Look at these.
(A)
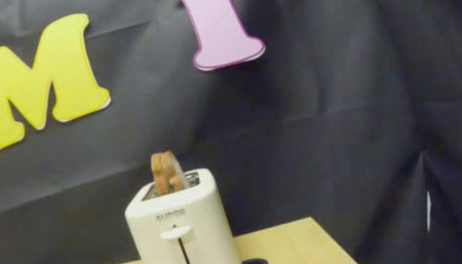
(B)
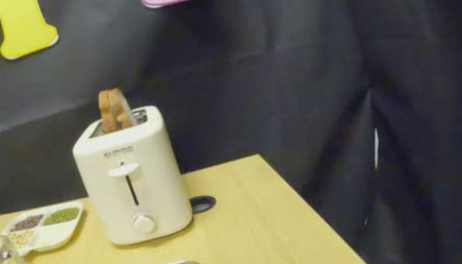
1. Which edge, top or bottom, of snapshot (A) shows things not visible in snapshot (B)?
Top
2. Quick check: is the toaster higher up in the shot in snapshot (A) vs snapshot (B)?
No
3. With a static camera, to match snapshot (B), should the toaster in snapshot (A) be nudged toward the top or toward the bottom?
Toward the top
